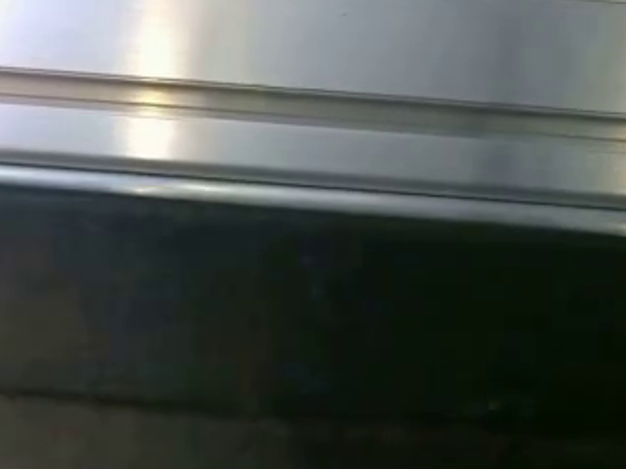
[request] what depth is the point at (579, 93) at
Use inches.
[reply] I'd say 7.8 in.
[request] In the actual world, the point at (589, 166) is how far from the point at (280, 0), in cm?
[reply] Roughly 9.1 cm.
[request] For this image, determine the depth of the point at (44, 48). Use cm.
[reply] That's 20.6 cm.
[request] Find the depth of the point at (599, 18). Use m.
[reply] Roughly 0.201 m.
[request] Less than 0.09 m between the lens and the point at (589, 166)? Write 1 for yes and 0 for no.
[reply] 0
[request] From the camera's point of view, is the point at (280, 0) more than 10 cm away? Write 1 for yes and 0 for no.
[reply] 1
